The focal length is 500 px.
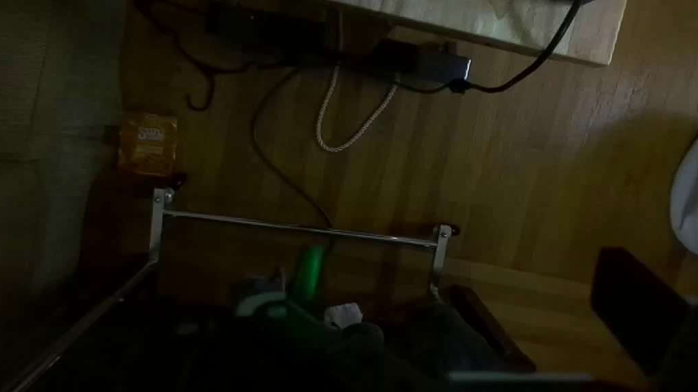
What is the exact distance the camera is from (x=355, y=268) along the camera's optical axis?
140.0cm

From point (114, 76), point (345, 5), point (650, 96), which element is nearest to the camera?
point (345, 5)

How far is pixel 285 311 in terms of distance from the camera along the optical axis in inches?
4.56

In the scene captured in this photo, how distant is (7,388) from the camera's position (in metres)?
0.648

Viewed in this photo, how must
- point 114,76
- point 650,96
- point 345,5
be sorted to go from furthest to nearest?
point 650,96 → point 114,76 → point 345,5

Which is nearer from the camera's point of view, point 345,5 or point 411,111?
point 345,5

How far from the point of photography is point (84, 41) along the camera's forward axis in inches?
39.97

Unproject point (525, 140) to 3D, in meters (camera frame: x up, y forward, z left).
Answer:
(0.155, 1.393, -0.494)

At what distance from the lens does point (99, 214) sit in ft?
4.319

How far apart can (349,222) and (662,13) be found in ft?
3.389

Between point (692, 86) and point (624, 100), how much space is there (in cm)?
20.7

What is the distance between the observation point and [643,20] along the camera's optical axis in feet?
4.480

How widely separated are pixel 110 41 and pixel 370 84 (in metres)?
0.619

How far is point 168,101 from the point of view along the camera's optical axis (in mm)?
1289

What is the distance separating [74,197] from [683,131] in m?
1.622

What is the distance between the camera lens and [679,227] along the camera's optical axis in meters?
1.477

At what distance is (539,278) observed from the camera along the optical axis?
146.8 centimetres

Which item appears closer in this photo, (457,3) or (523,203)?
(457,3)

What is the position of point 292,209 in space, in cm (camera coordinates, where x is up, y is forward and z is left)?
(-3.9, 135.8, 15.3)

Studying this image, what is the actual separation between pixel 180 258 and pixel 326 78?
0.620m

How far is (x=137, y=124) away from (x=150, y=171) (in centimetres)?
11.9

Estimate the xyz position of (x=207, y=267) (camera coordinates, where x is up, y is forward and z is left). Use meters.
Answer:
(-0.195, 1.366, 0.384)

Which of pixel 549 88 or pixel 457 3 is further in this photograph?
pixel 549 88
